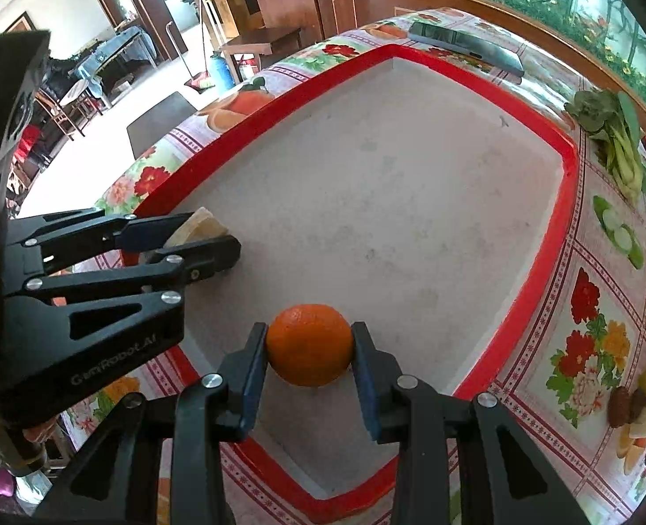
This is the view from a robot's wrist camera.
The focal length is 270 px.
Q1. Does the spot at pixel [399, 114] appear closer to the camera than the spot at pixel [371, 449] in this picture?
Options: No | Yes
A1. No

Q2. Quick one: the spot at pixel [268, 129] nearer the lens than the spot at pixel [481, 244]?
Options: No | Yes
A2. No

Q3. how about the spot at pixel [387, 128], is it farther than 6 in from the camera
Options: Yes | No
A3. Yes

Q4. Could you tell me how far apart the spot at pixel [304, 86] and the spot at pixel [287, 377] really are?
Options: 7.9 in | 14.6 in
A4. 7.9 in

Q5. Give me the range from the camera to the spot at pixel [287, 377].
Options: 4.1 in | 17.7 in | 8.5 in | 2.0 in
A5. 4.1 in

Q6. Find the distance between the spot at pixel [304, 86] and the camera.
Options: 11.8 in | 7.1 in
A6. 7.1 in

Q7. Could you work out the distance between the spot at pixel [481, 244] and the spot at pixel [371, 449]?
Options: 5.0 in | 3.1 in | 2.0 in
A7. 5.0 in

